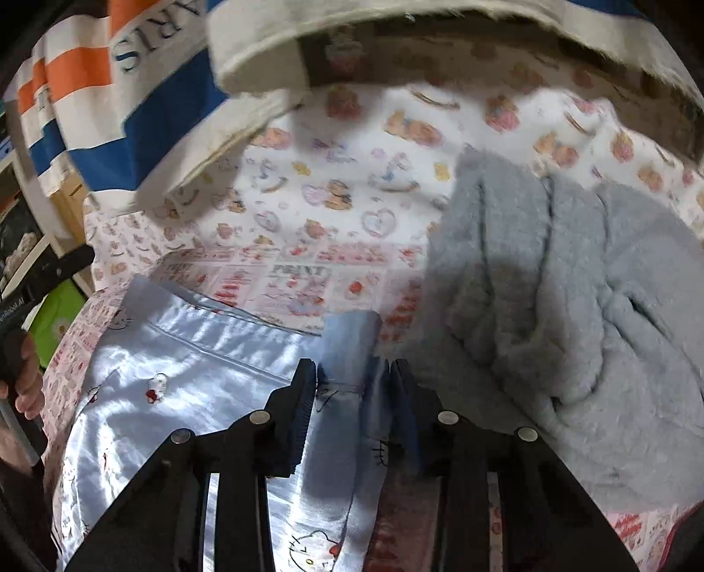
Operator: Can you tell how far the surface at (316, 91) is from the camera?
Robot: The surface at (316, 91) is at a depth of 175 mm.
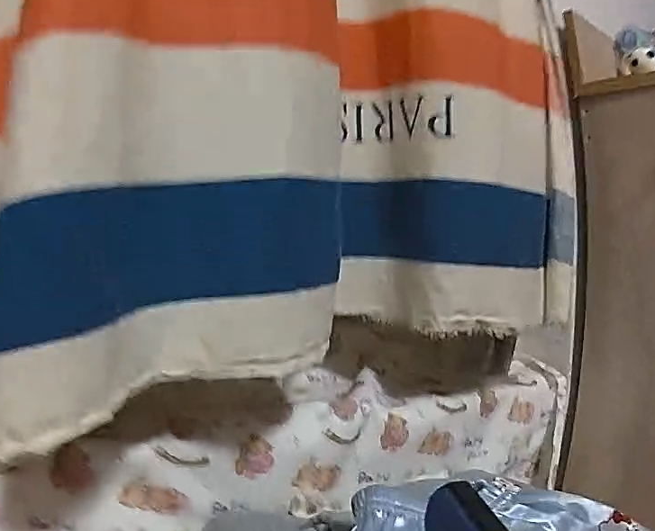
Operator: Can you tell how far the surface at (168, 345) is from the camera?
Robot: The surface at (168, 345) is at a depth of 283 mm.
